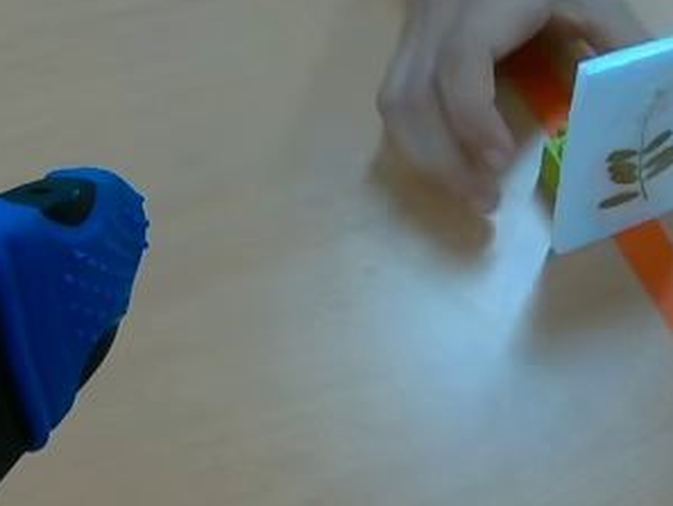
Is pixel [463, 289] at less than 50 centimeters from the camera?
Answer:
Yes
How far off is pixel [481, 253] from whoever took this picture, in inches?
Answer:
13.3 inches
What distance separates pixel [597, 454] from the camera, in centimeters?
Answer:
29.7 centimeters
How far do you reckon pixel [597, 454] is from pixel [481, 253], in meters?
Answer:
0.084 meters
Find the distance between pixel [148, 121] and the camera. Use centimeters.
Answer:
38.1 centimeters
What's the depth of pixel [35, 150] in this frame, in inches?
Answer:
14.9 inches
